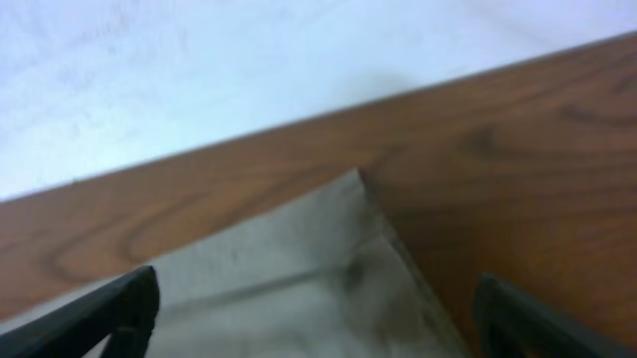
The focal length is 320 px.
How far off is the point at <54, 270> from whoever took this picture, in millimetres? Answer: 320 millimetres.
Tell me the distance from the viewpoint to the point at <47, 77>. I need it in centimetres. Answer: 26.9 centimetres.
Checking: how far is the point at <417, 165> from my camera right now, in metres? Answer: 0.271 metres.
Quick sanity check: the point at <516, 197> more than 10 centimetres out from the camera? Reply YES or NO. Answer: YES.
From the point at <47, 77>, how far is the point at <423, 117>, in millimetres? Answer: 327 millimetres.
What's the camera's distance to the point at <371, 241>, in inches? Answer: 9.7 inches.
